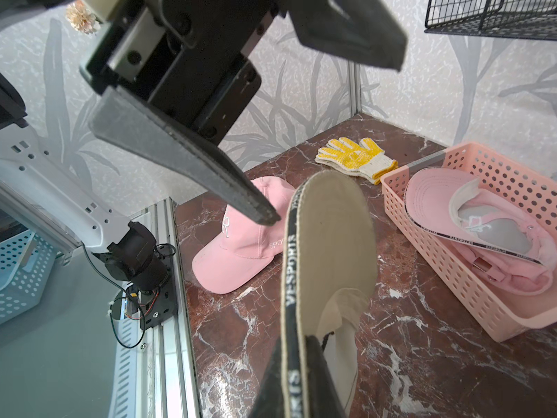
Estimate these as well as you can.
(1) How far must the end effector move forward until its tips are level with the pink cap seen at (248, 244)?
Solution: 318 millimetres
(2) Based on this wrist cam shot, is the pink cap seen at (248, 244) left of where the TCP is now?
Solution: yep
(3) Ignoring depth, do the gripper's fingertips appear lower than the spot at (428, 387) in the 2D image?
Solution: nope
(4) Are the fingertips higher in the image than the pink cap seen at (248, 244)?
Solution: nope
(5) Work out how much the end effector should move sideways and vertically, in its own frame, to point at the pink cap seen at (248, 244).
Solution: left by 94 millimetres, then down by 171 millimetres
